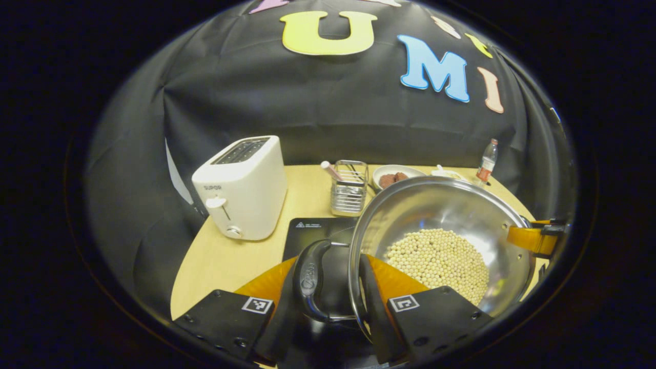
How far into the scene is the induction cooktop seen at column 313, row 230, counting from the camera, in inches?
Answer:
About 10.7 inches.
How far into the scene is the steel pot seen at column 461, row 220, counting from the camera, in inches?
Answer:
About 8.0 inches.
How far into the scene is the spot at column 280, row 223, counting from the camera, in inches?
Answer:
About 14.0 inches.
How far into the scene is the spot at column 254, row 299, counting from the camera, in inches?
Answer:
About 2.4 inches.
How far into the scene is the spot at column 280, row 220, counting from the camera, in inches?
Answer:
About 14.3 inches.
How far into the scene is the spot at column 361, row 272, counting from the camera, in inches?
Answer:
About 4.2 inches.
